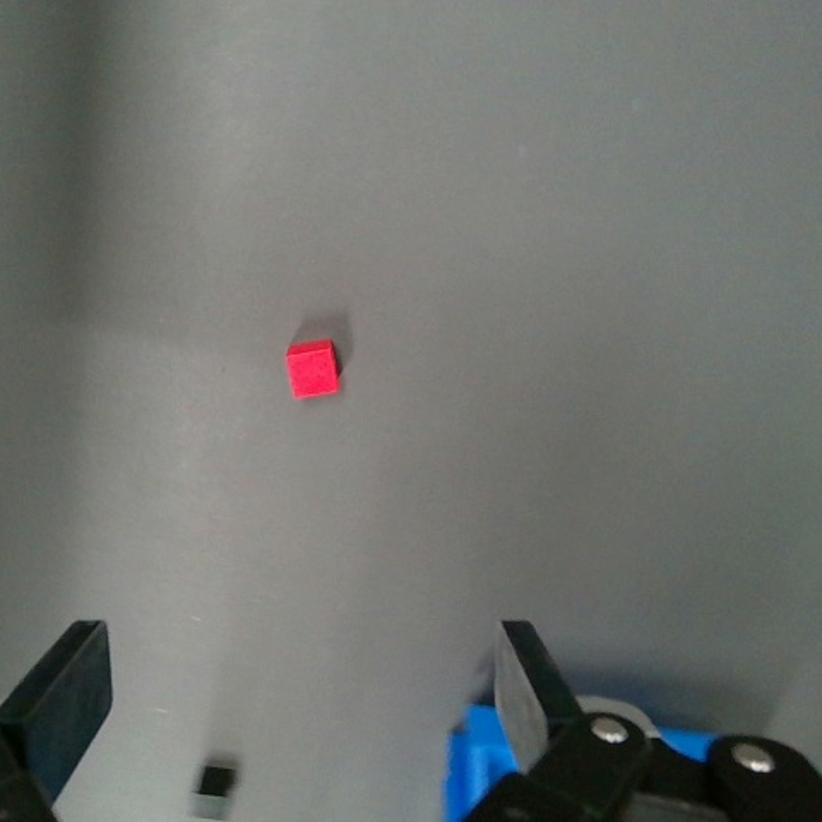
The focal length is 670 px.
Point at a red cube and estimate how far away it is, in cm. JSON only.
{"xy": [314, 367], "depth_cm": 52.8}
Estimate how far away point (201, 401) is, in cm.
56.4
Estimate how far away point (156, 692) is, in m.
0.670
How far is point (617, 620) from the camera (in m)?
0.634
